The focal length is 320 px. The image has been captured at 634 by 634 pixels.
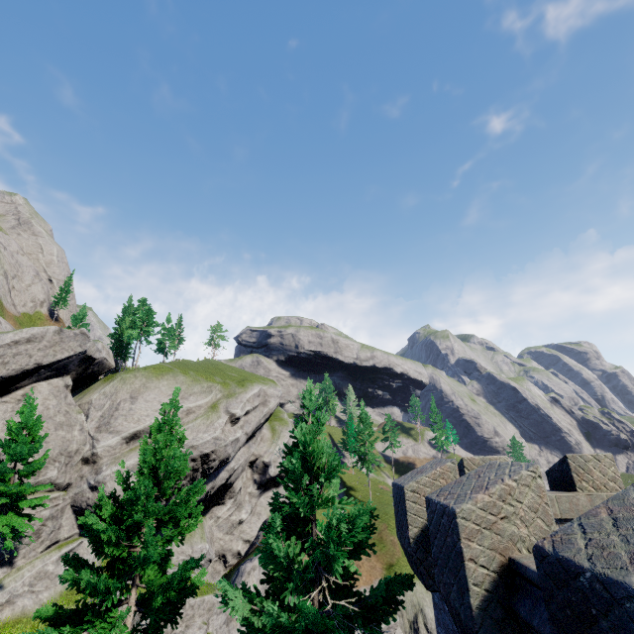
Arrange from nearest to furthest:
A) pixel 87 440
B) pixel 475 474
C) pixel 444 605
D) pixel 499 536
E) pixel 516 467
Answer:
1. pixel 499 536
2. pixel 516 467
3. pixel 475 474
4. pixel 444 605
5. pixel 87 440

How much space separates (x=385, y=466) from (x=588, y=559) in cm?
7808

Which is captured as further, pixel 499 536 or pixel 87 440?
pixel 87 440

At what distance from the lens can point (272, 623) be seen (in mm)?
5703

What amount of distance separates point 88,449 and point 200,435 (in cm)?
1021

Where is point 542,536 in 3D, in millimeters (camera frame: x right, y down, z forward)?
(2772, 2698, 3898)

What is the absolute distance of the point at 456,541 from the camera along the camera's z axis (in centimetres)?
399

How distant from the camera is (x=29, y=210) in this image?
72375 mm

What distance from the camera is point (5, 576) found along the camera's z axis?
77.6 feet

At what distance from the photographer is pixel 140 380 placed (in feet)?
124

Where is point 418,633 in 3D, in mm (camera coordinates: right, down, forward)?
(10730, 33448, 33500)

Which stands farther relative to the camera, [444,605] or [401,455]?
[401,455]

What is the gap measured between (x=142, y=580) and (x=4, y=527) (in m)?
19.1

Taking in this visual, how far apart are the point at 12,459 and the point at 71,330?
44.8ft

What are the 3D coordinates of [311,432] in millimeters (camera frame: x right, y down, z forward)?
(-143, 3029, 8320)

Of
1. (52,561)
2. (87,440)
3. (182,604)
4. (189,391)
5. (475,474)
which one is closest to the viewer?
(475,474)

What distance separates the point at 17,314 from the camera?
49.8m

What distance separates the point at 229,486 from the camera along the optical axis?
4178 cm

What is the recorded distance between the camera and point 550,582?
229 cm

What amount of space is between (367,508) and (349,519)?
143 cm

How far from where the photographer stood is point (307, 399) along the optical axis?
28.6ft

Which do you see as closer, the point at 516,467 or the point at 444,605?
the point at 516,467

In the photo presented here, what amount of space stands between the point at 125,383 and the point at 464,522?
40.4 metres
